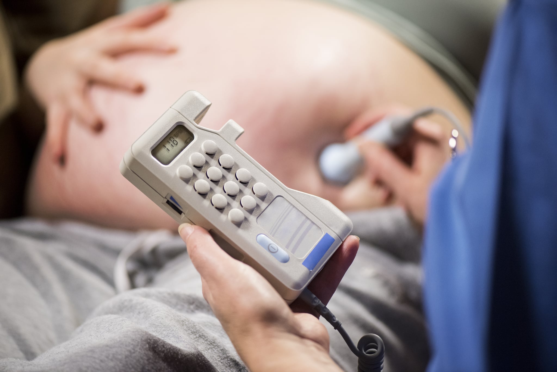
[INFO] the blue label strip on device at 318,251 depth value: 0.31m.
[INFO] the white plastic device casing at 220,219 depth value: 0.31m.
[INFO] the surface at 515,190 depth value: 0.43m.
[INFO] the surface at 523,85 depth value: 0.44m.
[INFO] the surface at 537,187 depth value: 0.42m.
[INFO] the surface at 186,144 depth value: 0.31m.
